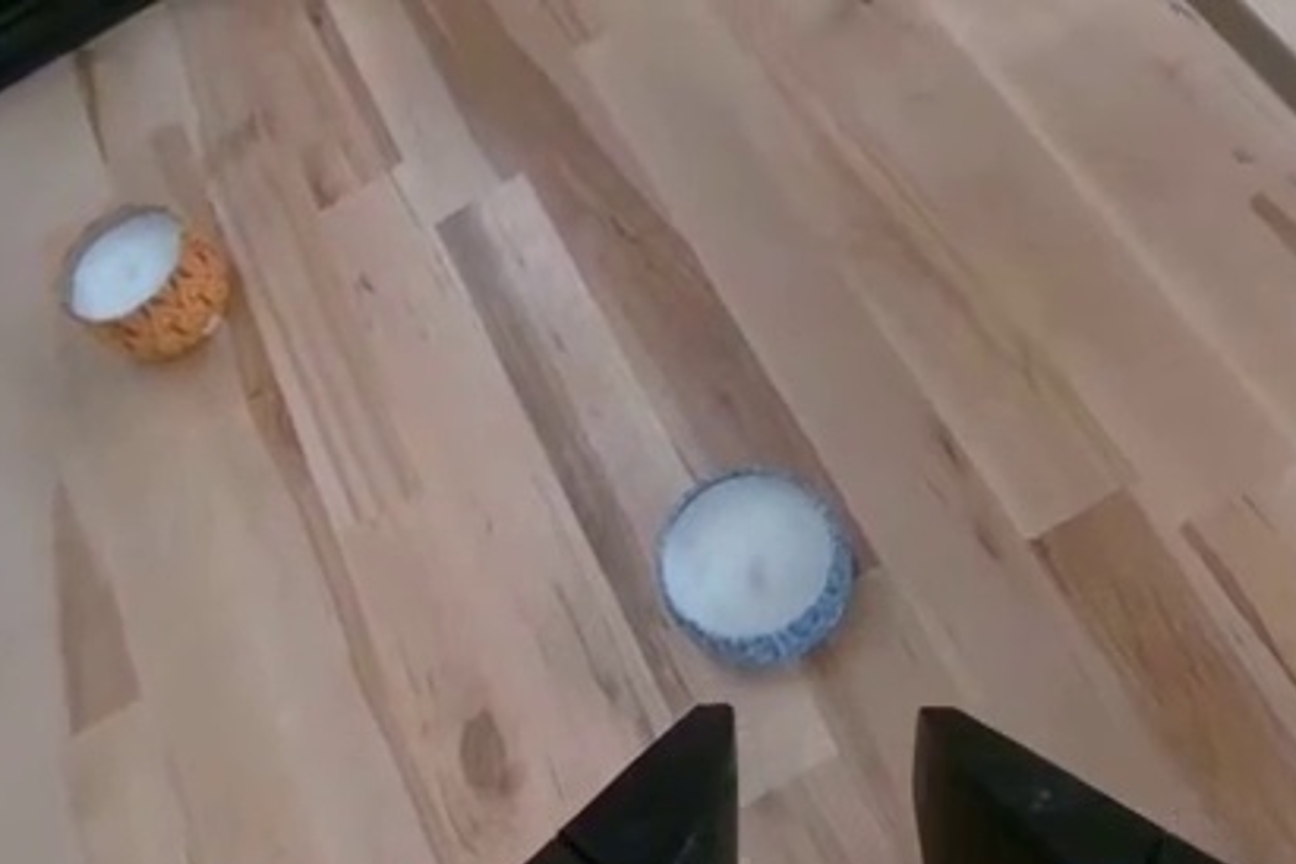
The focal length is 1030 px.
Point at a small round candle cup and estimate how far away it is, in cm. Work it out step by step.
Location: (146, 285)
Edge pixels: (82, 236), (212, 330)
Span in pixels = √((212 − 82)² + (330 − 236)²) = 160 px
Real span ≈ 6.8 cm
Depth = focal length × real span ÷ span in pixels = 1030 × 6.8 ÷ 160 = 43.8 cm
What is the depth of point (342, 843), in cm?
35.9
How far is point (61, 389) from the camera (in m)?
0.450
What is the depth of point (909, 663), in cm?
33.8
